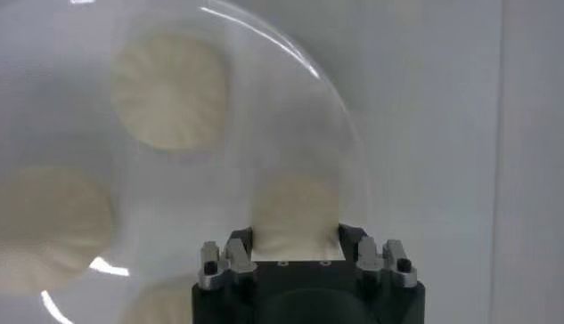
Q1. At what distance from the camera does pixel (178,207) appear? Roughly is fine.
A1. 24cm.

Q2. i need the depth for pixel (536,305)
Roughly is fine.
A2. 30cm.

Q3. Which one is more distant from the lens: pixel (484,60) or pixel (77,194)?
A3. Pixel (484,60).

Q4. I want to know how far pixel (403,51) is from the camera. Roughly is fine.
A4. 28cm.

Q5. So how far away from us is pixel (402,213) in this picture? Roughly is fine.
A5. 28cm.

